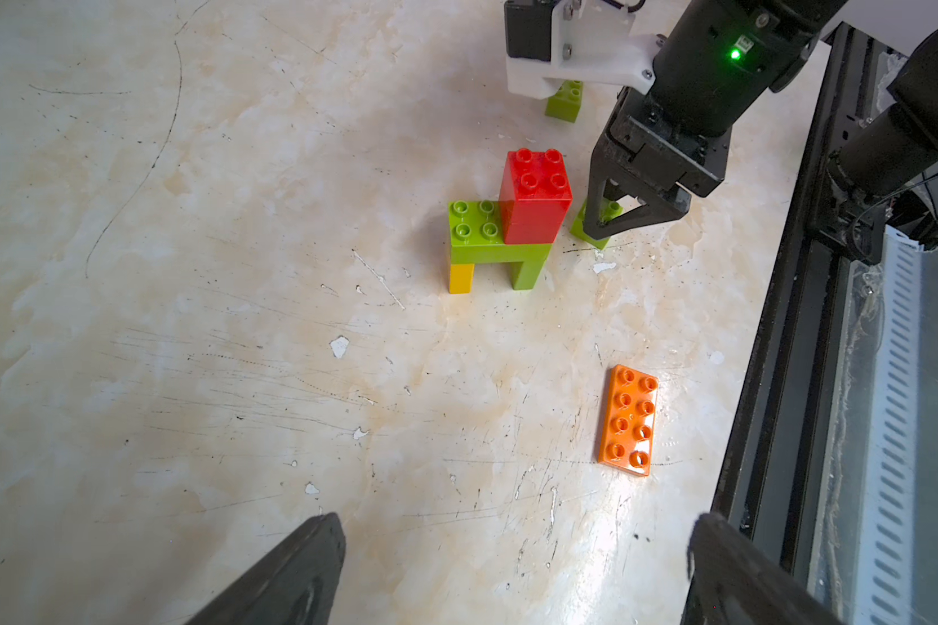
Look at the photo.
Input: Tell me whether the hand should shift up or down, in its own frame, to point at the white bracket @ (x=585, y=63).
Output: up
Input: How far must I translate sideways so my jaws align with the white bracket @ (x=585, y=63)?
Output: right: 4.4 cm
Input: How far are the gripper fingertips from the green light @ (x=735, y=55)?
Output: 21.9 cm
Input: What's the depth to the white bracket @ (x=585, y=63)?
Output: 21.5 cm
